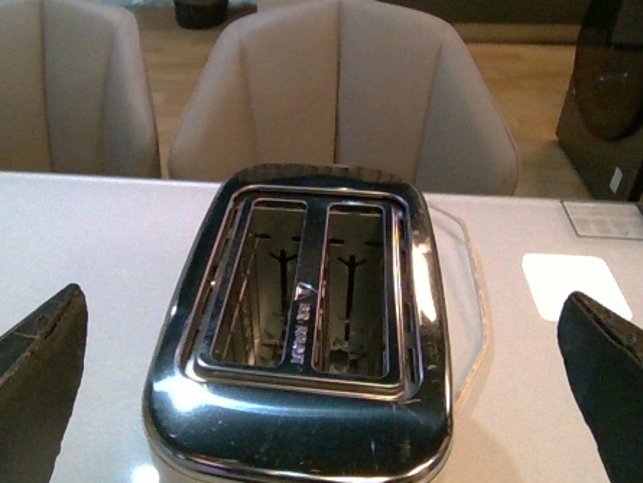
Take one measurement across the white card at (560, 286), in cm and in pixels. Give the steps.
Physical span: about 9.6 cm
Endpoints: (528, 288), (617, 284)
Apparent span = sqrt((617 - 528)^2 + (288 - 284)^2) = 89 px
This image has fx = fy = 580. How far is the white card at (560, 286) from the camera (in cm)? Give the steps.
Distance from the camera = focal length * physical span / apparent span = 580 * 9.6 / 89 = 62.6 cm
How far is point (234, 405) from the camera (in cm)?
26.9
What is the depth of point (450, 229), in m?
0.679
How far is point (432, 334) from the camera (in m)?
0.306
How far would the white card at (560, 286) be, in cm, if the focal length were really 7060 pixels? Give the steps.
Distance from the camera = focal length * physical span / apparent span = 7060 * 9.6 / 89 = 761.5 cm
